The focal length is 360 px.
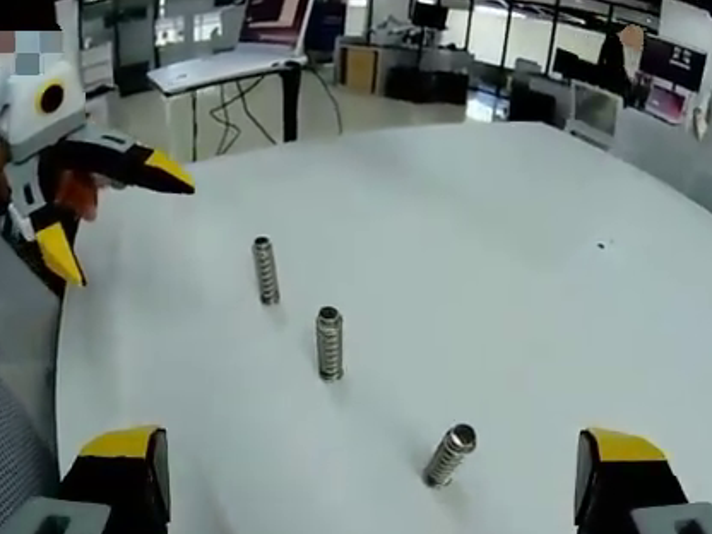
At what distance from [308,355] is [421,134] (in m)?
0.60

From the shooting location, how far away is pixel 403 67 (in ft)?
14.22

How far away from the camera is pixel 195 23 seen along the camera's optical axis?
403.7 cm

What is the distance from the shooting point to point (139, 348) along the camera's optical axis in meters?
0.24

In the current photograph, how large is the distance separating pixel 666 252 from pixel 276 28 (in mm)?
797

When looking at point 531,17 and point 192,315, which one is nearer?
point 192,315

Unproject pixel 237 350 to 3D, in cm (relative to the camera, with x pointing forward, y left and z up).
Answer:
(25.1, 8.7, -6.0)

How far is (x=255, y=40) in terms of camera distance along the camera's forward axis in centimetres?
65.9

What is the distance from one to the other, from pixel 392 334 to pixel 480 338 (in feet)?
0.23

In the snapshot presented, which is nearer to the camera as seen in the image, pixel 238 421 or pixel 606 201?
pixel 238 421

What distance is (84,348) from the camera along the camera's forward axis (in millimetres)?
236

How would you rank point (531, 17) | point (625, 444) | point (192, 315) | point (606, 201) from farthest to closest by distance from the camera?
point (531, 17) → point (606, 201) → point (192, 315) → point (625, 444)

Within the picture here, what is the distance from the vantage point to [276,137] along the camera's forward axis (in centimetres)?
263.7

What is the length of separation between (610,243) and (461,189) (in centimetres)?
23.0

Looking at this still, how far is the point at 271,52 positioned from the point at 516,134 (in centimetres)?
60.7

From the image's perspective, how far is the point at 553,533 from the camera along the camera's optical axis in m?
0.14

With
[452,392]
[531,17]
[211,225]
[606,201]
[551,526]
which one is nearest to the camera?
[551,526]

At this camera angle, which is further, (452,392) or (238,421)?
(452,392)

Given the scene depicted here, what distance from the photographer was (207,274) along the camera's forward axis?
1.048 ft

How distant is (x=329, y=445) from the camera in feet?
0.64

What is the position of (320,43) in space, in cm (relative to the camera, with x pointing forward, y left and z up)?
(477.9, 54.0, 341.9)

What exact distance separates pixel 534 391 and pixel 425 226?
228mm

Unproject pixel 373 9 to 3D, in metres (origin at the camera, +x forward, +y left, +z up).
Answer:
(4.796, -0.277, 4.178)
